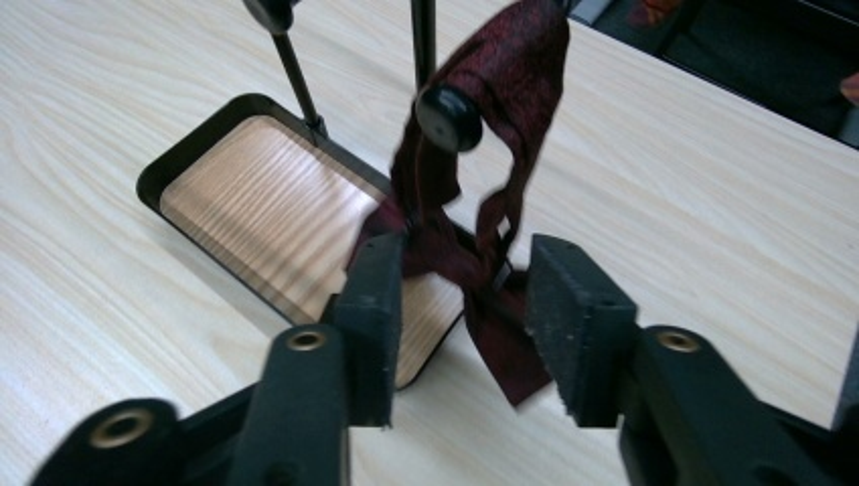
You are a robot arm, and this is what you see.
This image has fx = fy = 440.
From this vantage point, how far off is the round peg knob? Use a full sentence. The depth of the round peg knob is 0.076 metres.
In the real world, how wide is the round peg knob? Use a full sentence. The physical width of the round peg knob comes out to 0.014 metres.
